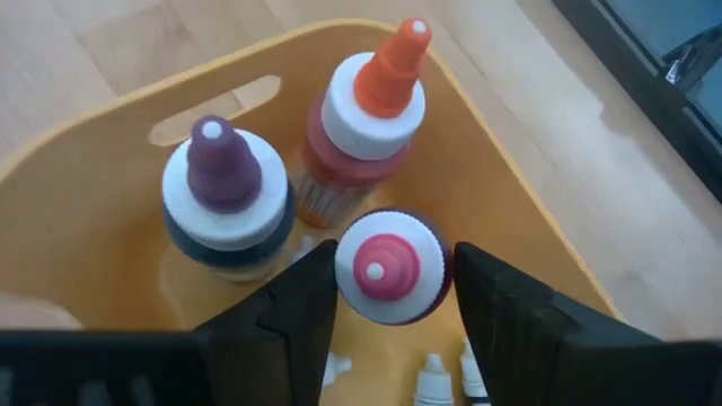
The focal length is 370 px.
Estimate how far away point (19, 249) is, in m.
0.096
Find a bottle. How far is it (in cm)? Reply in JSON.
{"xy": [227, 186], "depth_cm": 7.6}
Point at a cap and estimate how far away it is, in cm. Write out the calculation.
Location: (387, 78)
Edges: (374, 55), (418, 78)
Apparent size = √((418 − 374)² + (78 − 55)²) = 50 px
Actual size ≈ 1.2 cm
Distance from the camera = focal length × actual size ÷ apparent size = 370 × 1.2 ÷ 50 = 8.9 cm
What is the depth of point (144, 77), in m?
0.182
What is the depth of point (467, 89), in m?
0.232
